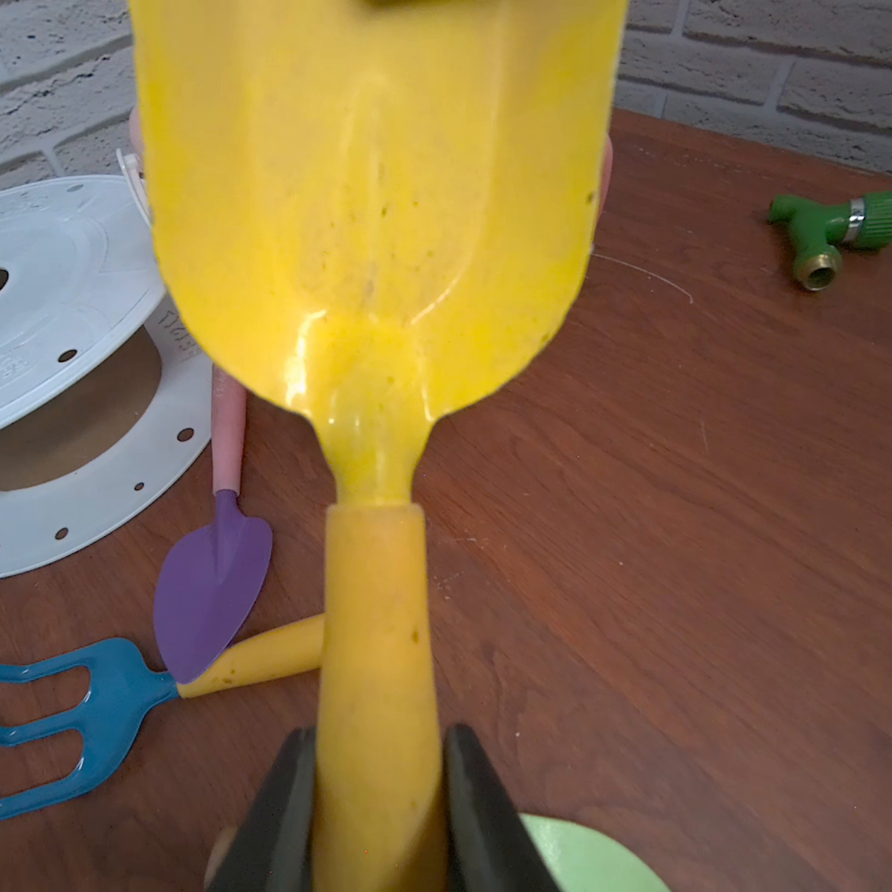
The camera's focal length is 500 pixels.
**Question:** How much does the wrist need to advance for the fingertips to be even with the yellow scoop @ [377, 140]? Tell me briefly.
**Answer:** Roughly 4.8 cm ahead of the tips.

**Question:** Identify whether the purple trowel @ [213, 568] is left or right of the gripper in the image. Answer in a sentence.
**Answer:** For the purple trowel @ [213, 568], it's left.

**Question:** What's the range from the camera to the purple trowel @ [213, 568]? Tell me briefly.
**Answer:** About 29.2 cm from the camera.

**Question:** What's the left-right and up-down distance between where the gripper is pointing and the yellow scoop @ [377, 140]? Answer in a sentence.
**Answer:** I'd say 0.1 cm to the left and 9.6 cm up.

